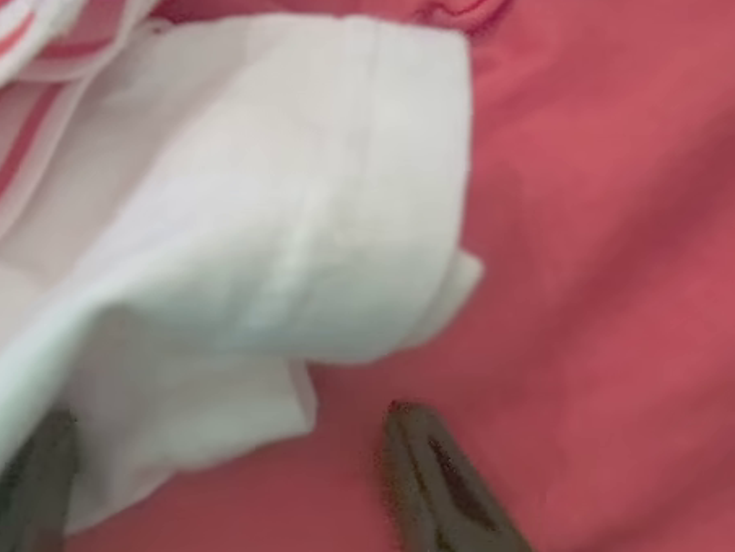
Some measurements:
I wonder if the point at (717, 153) is further away from the camera than the point at (199, 308). Return a boolean.
=> true
I wonder if the point at (576, 214) is further away from the camera than the point at (44, 515). Return a boolean.
=> true
I want to know how far the point at (251, 389) is from the camera.
=> 9.0cm
